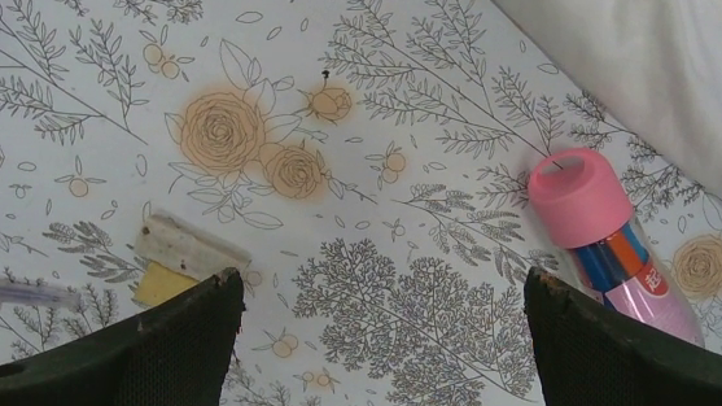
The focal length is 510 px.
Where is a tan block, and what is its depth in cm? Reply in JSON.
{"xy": [179, 260], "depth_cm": 25.5}
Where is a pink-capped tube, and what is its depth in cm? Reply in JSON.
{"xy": [608, 240], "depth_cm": 24.2}
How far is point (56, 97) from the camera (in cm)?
24.3
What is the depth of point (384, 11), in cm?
24.8
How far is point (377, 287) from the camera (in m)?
0.280
